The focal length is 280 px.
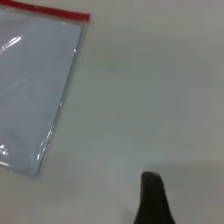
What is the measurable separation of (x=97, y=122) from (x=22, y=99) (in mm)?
111

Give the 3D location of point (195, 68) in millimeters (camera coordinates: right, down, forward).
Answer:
(112, -59, 391)

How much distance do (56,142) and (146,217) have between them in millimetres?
302

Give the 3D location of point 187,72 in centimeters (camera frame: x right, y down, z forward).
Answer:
(10.1, -5.4, 39.1)

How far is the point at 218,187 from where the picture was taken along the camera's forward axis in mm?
359

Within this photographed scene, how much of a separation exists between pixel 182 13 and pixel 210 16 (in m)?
0.04

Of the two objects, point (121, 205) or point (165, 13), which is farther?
point (165, 13)

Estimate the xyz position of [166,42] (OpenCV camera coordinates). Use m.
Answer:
(0.076, -0.097, 0.401)

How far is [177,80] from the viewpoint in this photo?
1.278 feet

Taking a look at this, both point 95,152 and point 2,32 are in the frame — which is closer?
point 95,152

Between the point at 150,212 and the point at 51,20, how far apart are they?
1.245ft

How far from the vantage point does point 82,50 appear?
40.6cm

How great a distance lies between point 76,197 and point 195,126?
0.18m

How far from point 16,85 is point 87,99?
105 millimetres

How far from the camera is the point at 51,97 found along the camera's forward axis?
1.292 ft

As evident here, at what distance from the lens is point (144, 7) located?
0.41 meters

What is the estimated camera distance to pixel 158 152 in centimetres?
37.1

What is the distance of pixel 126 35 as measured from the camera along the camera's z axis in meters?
0.41

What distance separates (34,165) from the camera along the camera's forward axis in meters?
0.38

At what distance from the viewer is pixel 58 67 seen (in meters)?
0.40

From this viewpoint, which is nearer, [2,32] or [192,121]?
[192,121]
